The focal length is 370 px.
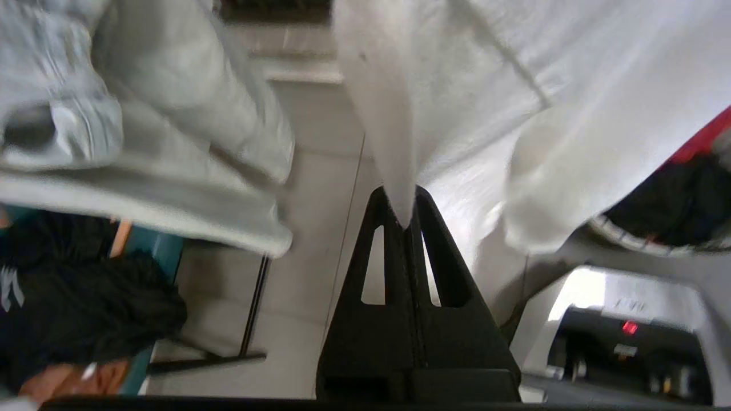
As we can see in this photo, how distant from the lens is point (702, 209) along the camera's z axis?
0.796m

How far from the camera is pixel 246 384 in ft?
4.024

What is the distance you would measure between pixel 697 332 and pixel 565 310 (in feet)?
0.942

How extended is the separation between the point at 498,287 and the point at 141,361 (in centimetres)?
92.8

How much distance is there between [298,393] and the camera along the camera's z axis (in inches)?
46.24

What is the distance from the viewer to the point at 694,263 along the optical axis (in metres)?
0.978

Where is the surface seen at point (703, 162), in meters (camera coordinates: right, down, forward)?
(0.738, -0.101, 0.793)

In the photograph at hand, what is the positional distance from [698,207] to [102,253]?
4.103ft

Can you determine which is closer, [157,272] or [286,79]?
[157,272]

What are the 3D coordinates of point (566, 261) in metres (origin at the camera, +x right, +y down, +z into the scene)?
(0.584, 0.147, 1.057)

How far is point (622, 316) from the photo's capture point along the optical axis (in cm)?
84.8

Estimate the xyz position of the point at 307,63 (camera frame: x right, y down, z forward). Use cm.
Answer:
(-19.8, -52.6, 133.9)

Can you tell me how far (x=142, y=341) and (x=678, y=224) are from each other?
114.7 cm

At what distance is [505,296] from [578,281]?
0.847ft

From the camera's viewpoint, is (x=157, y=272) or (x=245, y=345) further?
(x=245, y=345)

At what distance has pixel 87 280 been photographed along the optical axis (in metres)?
0.703

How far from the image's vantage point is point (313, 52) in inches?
48.30

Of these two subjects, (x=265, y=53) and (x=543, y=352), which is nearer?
(x=543, y=352)

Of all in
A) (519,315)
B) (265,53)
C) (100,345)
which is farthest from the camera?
(265,53)

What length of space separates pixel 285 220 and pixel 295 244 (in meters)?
0.097

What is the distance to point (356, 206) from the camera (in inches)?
51.63

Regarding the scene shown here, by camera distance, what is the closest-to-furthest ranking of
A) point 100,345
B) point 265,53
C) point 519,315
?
point 100,345, point 519,315, point 265,53

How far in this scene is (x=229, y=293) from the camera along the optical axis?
1.277 meters
